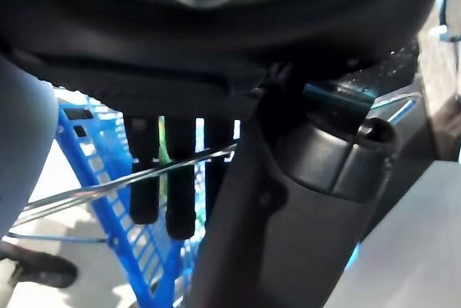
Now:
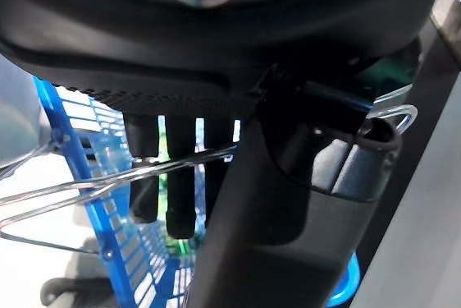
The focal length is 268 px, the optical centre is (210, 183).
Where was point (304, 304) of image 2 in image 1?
on the gripper
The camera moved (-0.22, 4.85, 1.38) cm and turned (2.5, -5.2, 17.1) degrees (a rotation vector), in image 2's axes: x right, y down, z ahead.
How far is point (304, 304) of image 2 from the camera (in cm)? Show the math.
Same point in image 1: it moves with the camera, so can't triangulate
Depth ≈ 9.1 cm
